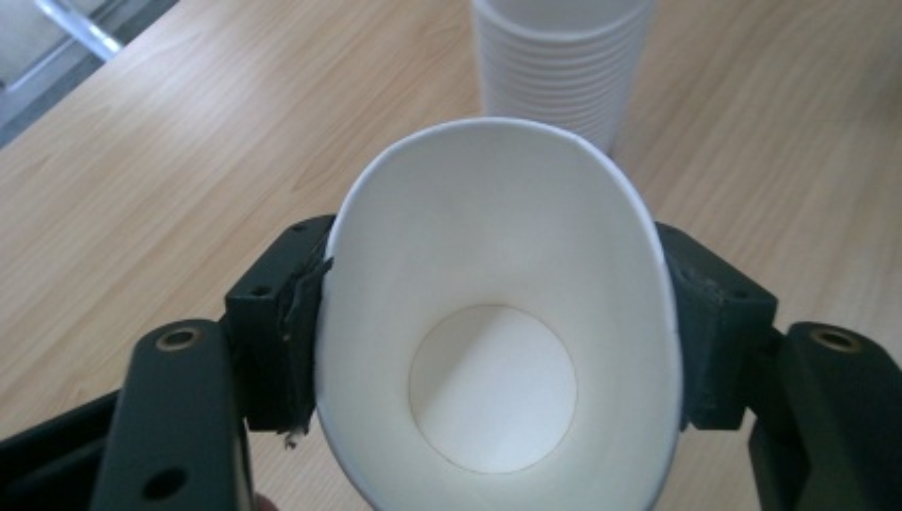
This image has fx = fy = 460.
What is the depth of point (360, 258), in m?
0.096
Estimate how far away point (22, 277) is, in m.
0.277
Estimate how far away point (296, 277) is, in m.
0.080
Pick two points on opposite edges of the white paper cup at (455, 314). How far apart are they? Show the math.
Physical size ≈ 6.5 cm
Endpoints: (320, 314), (675, 314)
Size in the image = 675 − 320 = 355 px
